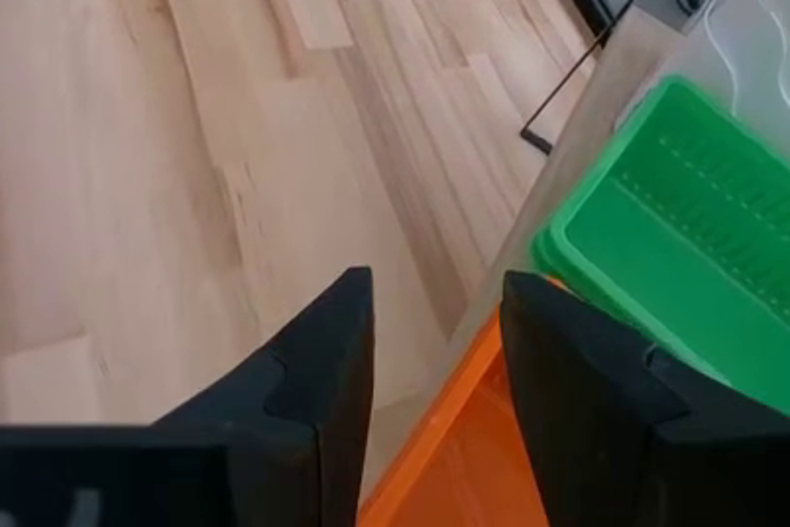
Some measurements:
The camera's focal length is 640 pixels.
how much further forward from the gripper tips to the green basket at 696,238
Give it in centimeters.
16.2
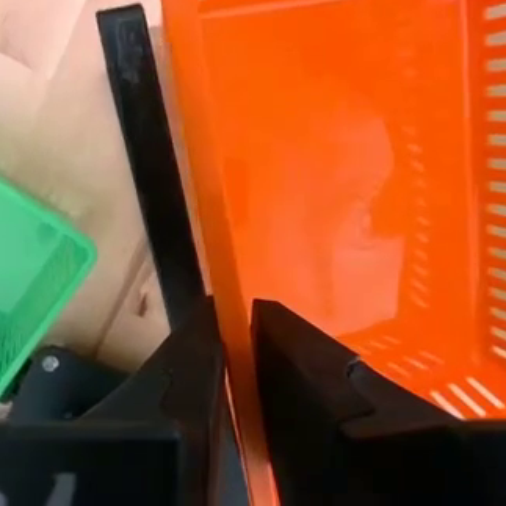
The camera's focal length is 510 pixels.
how much further forward from the gripper tips to the orange basket at 439,112
Give it in centimeters.
11.5
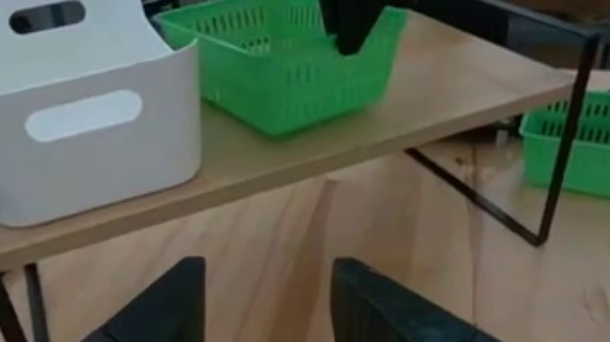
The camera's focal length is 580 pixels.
how much further forward from the gripper tips to the green basket at 279,77
Give it in centimeters.
23.6
